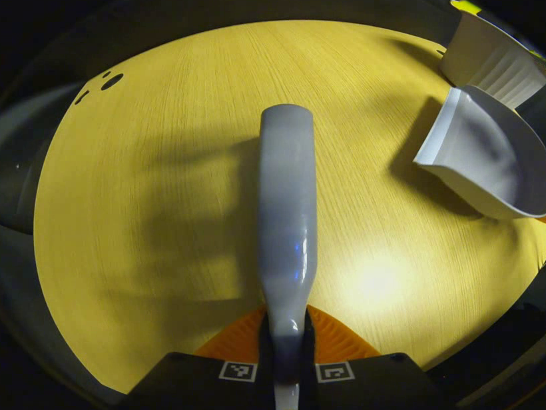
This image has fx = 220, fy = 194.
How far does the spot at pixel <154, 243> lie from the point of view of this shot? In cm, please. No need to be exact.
around 18 cm
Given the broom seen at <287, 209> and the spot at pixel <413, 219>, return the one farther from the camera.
the spot at pixel <413, 219>
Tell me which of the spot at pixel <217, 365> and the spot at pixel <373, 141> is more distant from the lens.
the spot at pixel <373, 141>
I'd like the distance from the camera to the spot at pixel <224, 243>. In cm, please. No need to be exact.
around 18 cm
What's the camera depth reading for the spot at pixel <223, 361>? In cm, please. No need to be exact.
around 7 cm
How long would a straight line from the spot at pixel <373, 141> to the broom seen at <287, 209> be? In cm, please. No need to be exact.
around 15 cm
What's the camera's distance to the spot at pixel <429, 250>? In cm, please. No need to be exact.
around 17 cm
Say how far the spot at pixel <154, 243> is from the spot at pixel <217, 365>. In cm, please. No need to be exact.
around 15 cm
